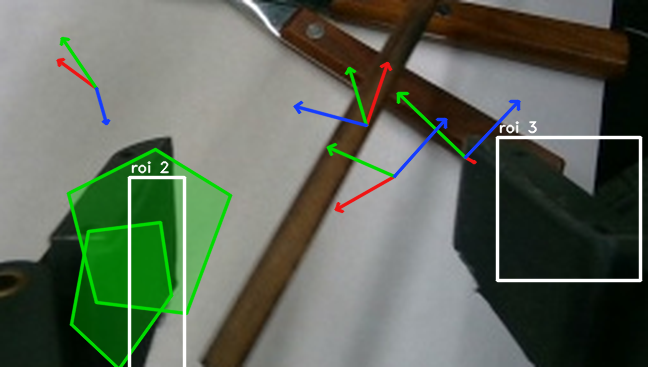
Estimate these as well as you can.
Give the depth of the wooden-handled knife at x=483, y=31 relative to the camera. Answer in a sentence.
It's about 183 mm away.
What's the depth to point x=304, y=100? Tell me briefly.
184 mm, roughly.
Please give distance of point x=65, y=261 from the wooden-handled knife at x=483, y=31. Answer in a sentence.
I get 155 mm.
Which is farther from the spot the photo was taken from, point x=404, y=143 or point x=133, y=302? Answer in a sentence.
Point x=404, y=143 sits farther back.
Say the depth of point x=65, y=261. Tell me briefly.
Maybe 66 mm.
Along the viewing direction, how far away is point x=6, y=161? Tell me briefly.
171 mm or so.
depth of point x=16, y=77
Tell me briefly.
180 mm or so.
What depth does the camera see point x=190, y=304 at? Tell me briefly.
Roughly 162 mm.
